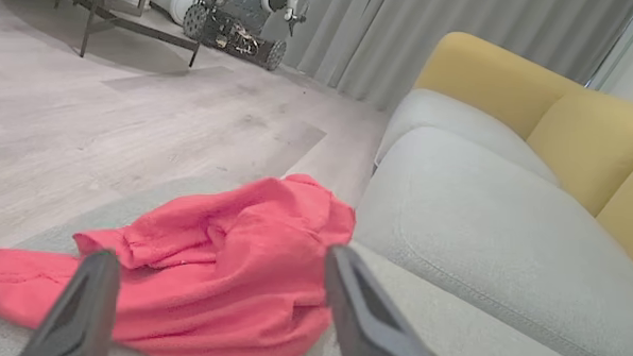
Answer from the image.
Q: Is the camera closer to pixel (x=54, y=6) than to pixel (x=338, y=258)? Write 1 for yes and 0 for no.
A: 0
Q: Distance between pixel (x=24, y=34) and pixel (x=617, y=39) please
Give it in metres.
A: ~3.41 m
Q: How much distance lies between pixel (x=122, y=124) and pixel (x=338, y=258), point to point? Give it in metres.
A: ~1.54 m
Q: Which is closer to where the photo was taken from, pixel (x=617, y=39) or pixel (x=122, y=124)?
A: pixel (x=122, y=124)
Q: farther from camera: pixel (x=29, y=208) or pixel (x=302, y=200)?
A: pixel (x=29, y=208)
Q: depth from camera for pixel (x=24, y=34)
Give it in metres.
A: ~1.87 m
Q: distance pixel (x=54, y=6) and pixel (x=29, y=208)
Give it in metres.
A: ~1.90 m
